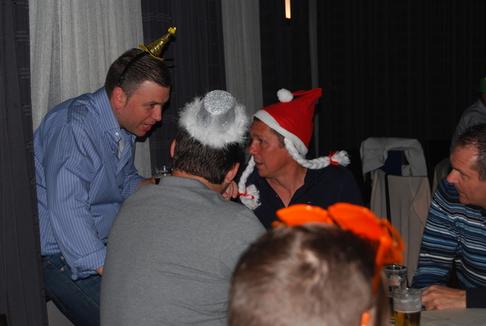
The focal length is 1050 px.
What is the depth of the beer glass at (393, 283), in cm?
296.3
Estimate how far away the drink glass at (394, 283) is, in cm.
296.3
